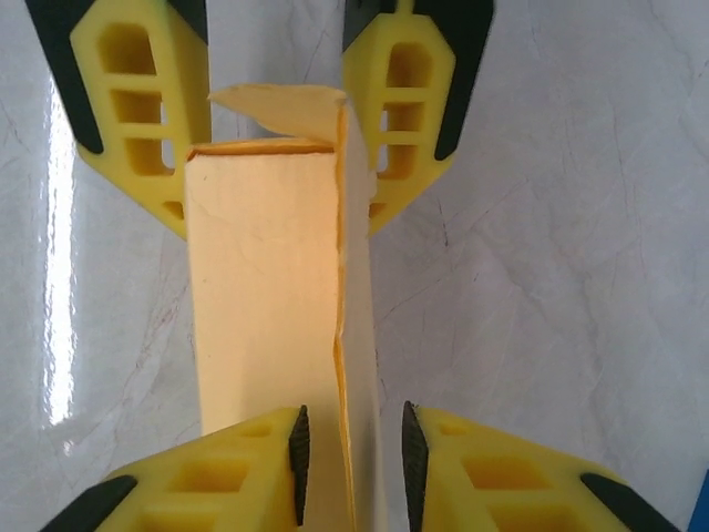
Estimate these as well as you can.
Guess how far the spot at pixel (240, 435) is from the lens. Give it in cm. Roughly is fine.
8 cm

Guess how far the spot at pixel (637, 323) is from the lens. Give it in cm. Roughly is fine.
24 cm

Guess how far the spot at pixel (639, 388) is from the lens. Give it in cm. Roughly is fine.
24 cm

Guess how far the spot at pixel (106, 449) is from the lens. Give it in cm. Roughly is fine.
19 cm

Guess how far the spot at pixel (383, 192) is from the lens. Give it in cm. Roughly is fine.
12 cm

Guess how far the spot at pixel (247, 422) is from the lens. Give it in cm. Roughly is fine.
8 cm

